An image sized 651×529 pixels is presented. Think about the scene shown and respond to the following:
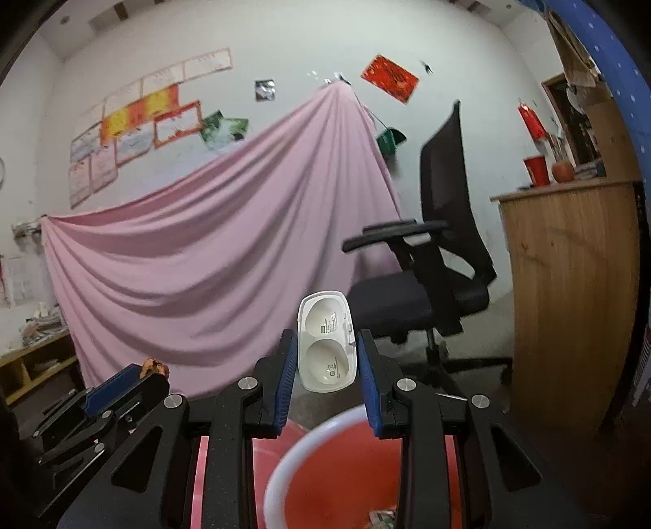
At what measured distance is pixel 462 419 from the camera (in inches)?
2.44

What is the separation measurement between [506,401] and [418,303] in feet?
1.90

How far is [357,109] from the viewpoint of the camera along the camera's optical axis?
1028 millimetres

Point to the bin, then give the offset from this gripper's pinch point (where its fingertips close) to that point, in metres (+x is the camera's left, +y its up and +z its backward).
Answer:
(284, 460), offset (0.049, -0.195, -0.111)

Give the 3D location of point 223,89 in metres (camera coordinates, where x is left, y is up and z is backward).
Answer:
(0.511, 0.934, -0.942)

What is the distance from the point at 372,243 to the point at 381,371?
1.288 feet

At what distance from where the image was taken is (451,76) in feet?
3.87

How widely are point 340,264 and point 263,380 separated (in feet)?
3.25

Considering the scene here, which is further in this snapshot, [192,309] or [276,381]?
[192,309]

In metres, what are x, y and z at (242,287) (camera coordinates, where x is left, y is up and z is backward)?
(0.333, -0.061, -0.990)

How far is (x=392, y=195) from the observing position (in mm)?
1064

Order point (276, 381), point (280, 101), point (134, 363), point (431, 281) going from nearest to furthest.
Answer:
point (276, 381) → point (431, 281) → point (134, 363) → point (280, 101)

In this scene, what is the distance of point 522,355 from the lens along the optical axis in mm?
510

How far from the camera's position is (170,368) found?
91.0 centimetres

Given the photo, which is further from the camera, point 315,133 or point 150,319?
point 315,133

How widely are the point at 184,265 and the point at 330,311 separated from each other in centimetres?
100.0

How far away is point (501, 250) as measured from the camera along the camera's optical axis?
4.350 feet

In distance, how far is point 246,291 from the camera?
993 millimetres
